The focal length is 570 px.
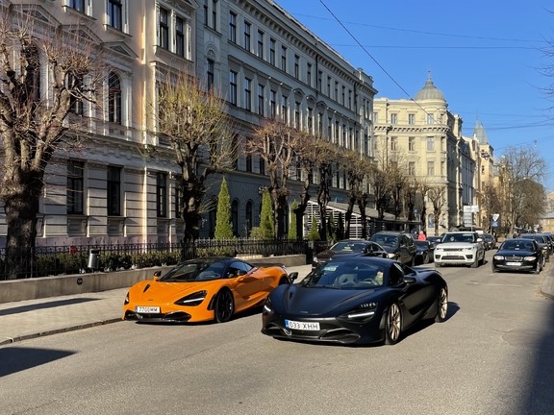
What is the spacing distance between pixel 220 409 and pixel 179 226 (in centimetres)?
2790

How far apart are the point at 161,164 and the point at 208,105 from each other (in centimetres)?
722

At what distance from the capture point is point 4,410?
5.46 metres

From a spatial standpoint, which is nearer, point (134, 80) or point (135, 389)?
point (135, 389)

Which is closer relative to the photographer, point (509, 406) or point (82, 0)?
point (509, 406)

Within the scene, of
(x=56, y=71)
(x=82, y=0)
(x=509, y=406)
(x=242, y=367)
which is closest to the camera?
(x=509, y=406)

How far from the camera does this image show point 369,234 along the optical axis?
5657 centimetres

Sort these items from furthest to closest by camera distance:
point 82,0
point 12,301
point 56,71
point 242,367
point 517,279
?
point 82,0 > point 517,279 > point 56,71 > point 12,301 > point 242,367

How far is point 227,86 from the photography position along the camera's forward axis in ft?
122

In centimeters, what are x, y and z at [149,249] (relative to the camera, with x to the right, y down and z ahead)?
(-437, 143, 1955)

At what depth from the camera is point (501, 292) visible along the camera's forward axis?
16.5m

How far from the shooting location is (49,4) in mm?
23750

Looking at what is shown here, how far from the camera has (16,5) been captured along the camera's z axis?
839 inches

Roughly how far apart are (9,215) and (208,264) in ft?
22.2

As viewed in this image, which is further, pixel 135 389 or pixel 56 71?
pixel 56 71

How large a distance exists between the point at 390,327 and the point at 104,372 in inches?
160

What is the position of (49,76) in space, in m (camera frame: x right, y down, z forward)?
(-9.07, -5.23, 22.69)

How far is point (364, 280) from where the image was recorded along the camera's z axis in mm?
9165

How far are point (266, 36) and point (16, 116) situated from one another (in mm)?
30162

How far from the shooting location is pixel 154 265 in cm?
1974

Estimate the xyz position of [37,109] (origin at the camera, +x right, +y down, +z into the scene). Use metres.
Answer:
(-6.84, -2.82, 16.29)

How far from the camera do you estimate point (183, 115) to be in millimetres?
23189

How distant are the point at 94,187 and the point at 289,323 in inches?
798
